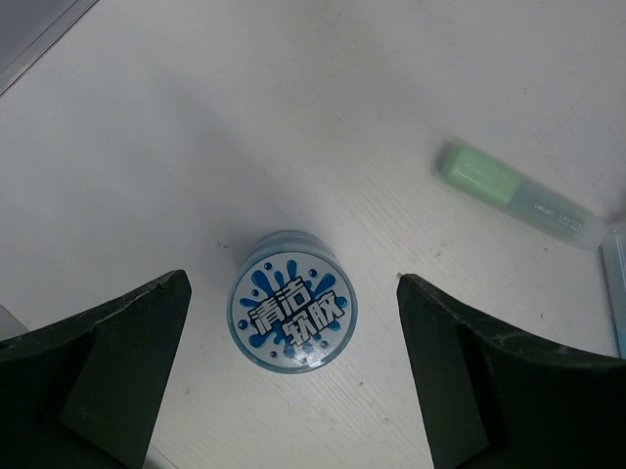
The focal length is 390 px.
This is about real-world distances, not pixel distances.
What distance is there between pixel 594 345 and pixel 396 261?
6.23 inches

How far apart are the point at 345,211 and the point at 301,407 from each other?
0.14m

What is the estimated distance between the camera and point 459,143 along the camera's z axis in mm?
246

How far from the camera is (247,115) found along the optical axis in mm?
239

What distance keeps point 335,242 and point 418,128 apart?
9.0cm

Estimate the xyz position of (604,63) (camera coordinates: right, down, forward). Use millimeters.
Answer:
(192, -112, 243)

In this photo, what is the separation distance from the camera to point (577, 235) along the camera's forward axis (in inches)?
10.05

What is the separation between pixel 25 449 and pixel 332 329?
0.433ft

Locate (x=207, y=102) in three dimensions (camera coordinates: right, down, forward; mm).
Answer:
(-60, -84, 237)

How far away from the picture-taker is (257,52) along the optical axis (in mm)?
234

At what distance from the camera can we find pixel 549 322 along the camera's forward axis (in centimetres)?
26.7

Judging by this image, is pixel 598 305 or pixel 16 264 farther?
pixel 598 305

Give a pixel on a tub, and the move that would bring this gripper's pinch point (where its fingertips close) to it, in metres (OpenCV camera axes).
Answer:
(293, 313), offset (0.000, 0.019, 0.033)

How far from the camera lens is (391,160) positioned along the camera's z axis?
0.25m

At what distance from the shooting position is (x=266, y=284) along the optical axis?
18.0 cm

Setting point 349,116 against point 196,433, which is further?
point 196,433

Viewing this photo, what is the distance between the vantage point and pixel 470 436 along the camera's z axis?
0.08 metres

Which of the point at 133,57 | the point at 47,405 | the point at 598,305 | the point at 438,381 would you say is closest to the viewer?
the point at 47,405
